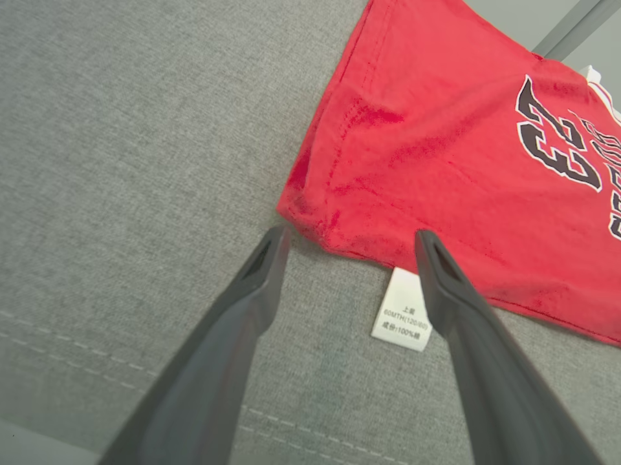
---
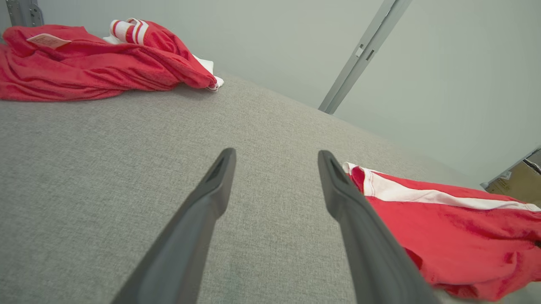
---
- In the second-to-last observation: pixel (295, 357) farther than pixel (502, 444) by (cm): 6.8
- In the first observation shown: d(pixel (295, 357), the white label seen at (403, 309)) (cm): 4.7
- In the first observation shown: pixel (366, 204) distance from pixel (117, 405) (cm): 11.5
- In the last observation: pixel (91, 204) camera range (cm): 14.6
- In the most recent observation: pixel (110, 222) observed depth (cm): 14.4
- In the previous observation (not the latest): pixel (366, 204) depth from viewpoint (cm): 13.8
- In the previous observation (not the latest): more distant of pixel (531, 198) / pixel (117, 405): pixel (531, 198)
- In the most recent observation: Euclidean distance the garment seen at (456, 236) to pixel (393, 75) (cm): 56.6
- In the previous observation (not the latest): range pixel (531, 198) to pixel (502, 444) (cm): 16.7
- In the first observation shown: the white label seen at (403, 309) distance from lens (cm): 12.9
